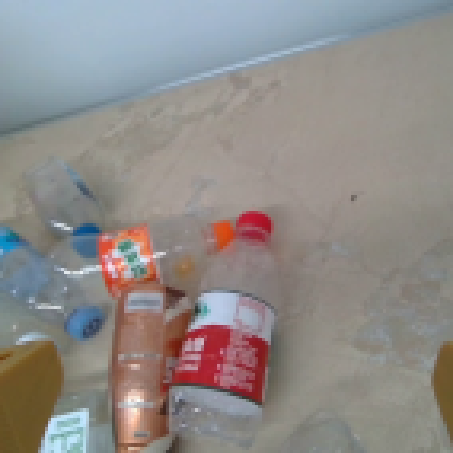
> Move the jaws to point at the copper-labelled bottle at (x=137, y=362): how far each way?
Slide 75 millimetres left and 128 millimetres down.
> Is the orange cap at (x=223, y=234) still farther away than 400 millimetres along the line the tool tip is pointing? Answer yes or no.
No
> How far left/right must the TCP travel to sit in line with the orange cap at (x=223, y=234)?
That's 21 millimetres left.
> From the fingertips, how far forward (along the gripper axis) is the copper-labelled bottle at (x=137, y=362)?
Approximately 116 millimetres.
